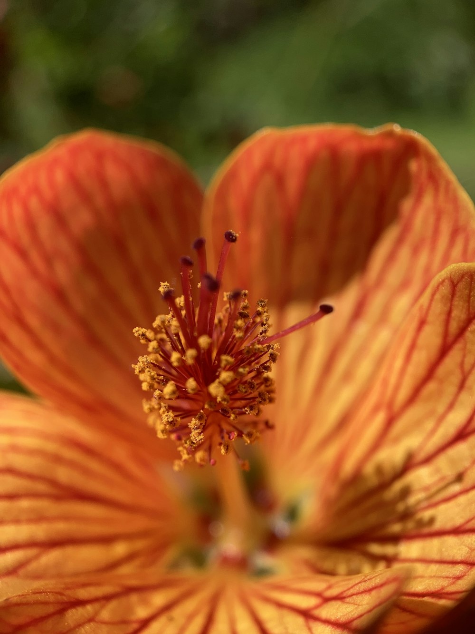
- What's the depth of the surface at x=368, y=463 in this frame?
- 9.9cm from the camera.
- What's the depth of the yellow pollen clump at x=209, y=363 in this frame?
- 9.4cm from the camera.
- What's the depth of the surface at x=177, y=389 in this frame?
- 9.5cm from the camera.
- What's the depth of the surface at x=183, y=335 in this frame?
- 9.4cm from the camera.
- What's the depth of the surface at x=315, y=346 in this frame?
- 10.6cm from the camera.
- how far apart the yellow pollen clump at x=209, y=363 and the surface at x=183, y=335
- It comes to 0.3cm.
